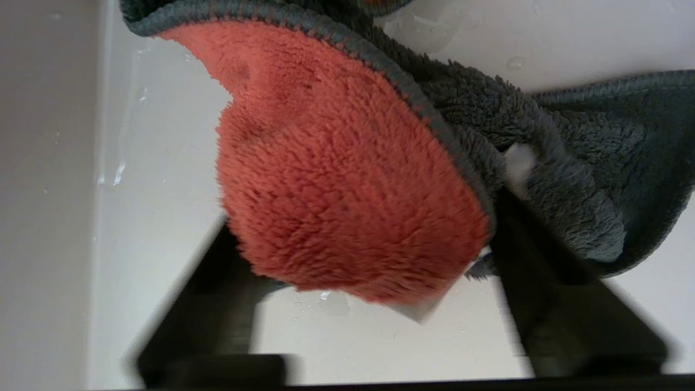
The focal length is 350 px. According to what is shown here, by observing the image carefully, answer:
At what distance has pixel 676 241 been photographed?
0.452 ft

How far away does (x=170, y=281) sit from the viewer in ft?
0.491

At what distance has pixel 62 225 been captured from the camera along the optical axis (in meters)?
0.139

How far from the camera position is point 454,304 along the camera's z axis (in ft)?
0.517
